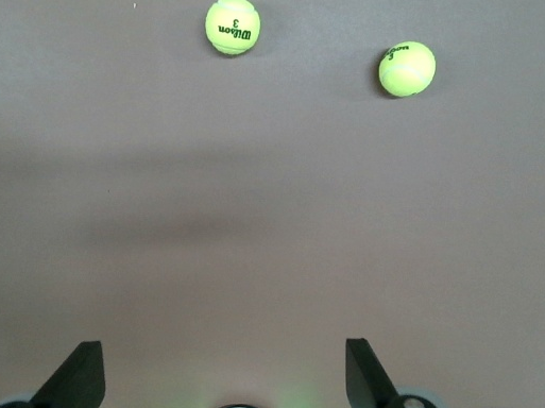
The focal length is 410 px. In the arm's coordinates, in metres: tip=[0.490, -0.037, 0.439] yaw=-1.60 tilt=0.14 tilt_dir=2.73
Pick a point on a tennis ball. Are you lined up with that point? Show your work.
Tennis ball: pixel (232, 22)
Where the gripper would land: (257, 162)
Offset right in the image ≈ -0.027 m
Offset up in the image ≈ 0.179 m
Image right, in the arm's axes = (cos(yaw), sin(yaw)) = (cos(-1.60), sin(-1.60)) = (-0.029, -1.000)
Image up, in the arm's axes = (-sin(yaw), cos(yaw)) = (1.000, -0.029)
Move = offset right × image right + offset up × image up = -0.027 × (-0.029, -1.000) + 0.179 × (1.000, -0.029) = (0.180, 0.022) m
Goal = tip + move = (0.490, -0.037) + (0.180, 0.022) = (0.670, -0.015) m
Length of the move = √(0.180² + 0.022²) = 0.181 m
Lined up (within 0.02 m)? 0.181 ≥ 0.02, so no
